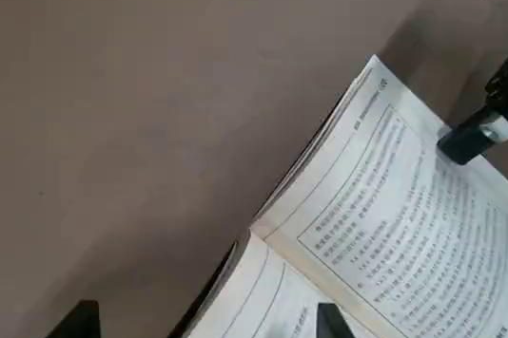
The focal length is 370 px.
[request] How far is the book from where the fingertips are?
[reply] About 0.12m
